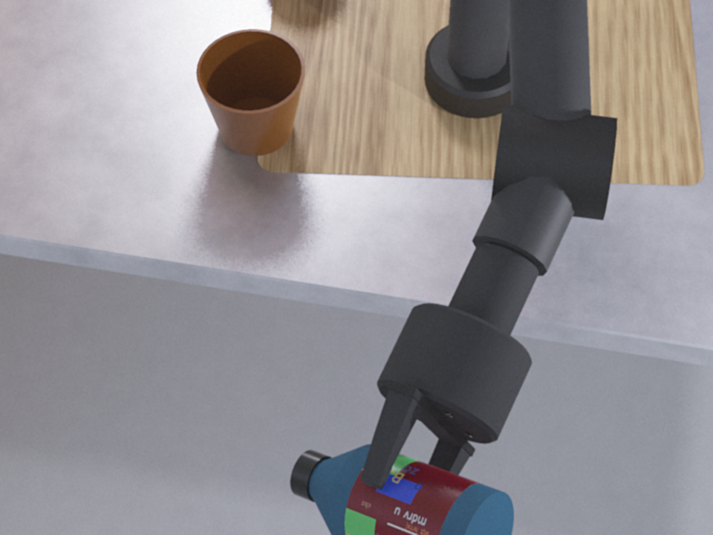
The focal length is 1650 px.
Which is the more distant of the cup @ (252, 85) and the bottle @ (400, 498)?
cup
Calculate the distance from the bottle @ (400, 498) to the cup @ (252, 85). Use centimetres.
55
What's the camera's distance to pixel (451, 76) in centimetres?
139
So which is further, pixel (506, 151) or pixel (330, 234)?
pixel (330, 234)
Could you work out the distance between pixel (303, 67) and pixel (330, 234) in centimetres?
14
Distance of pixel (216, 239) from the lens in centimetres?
135
